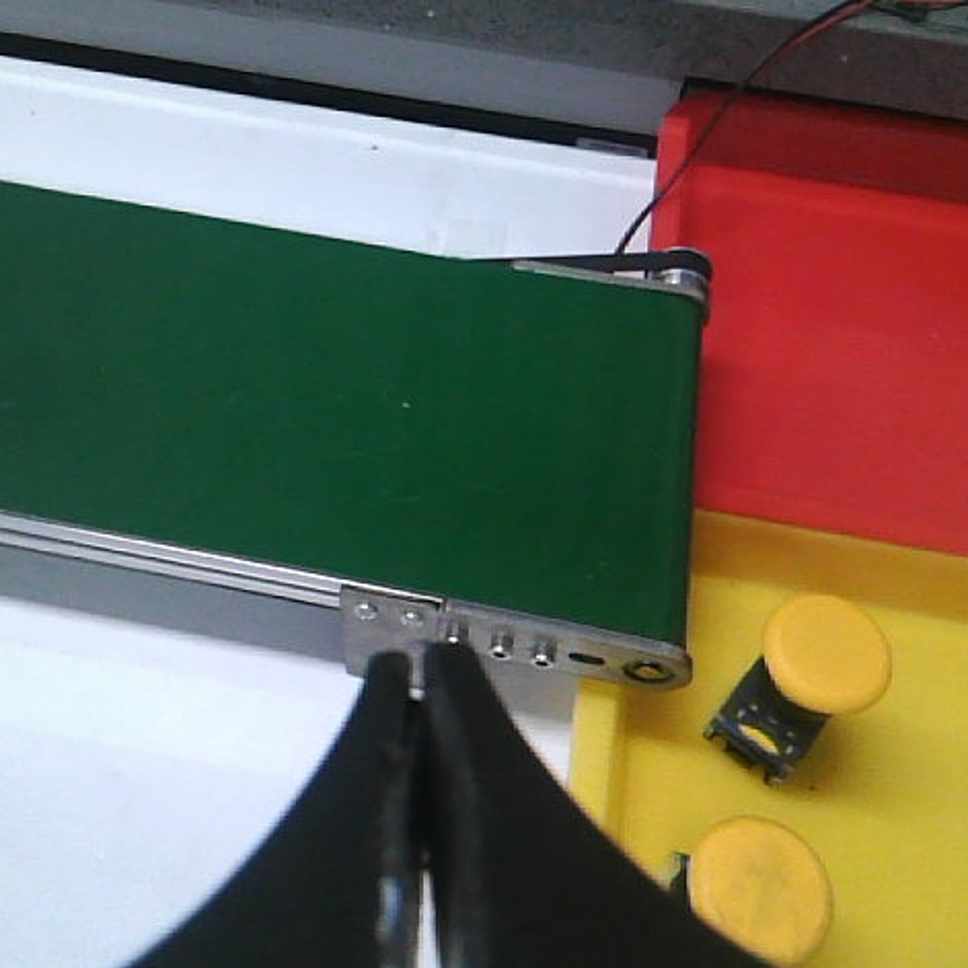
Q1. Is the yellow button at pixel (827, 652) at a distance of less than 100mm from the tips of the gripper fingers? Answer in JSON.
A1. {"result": false}

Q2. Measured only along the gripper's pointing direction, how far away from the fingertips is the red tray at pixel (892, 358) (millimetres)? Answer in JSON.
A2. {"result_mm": 363}

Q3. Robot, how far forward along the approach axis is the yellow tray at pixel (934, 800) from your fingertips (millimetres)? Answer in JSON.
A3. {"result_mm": 197}

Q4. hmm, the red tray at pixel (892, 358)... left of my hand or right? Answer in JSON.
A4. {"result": "right"}

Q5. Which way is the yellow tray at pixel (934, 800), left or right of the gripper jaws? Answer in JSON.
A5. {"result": "right"}

